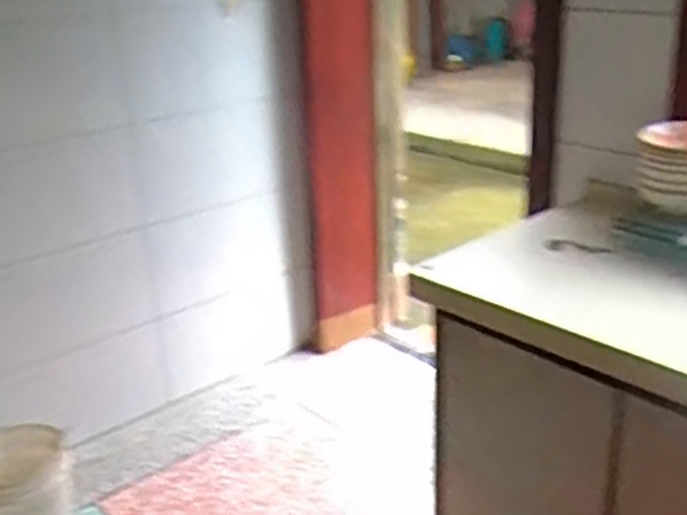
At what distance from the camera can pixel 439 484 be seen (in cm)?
183.9

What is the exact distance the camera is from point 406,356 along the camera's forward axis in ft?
9.124

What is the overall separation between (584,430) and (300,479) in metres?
0.971

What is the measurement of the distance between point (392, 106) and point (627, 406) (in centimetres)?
171.7

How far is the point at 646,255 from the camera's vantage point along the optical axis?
158.7cm

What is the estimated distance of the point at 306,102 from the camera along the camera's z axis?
8.335 feet

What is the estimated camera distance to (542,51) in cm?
202.7

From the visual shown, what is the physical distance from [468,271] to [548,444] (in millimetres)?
372

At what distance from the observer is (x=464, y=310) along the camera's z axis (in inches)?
60.51

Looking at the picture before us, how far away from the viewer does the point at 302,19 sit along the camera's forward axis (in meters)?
2.571

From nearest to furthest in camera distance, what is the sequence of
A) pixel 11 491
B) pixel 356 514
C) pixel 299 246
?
pixel 11 491
pixel 356 514
pixel 299 246

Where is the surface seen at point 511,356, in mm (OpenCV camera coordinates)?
(324, 192, 1578)

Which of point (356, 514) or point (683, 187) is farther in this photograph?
point (356, 514)

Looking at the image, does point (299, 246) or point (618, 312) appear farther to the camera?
point (299, 246)

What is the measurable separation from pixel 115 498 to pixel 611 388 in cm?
139.0

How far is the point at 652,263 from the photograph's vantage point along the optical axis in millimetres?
1577

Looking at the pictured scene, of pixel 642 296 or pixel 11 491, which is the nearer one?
pixel 642 296

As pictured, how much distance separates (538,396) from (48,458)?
1173 millimetres

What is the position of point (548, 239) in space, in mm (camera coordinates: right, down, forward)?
(411, -36, 1633)

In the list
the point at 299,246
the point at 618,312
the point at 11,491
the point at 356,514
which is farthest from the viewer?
the point at 299,246

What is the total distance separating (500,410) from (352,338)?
4.220 feet

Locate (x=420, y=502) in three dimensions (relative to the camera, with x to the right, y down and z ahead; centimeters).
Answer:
(19.6, 61.9, 207.2)

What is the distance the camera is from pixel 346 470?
7.430 feet
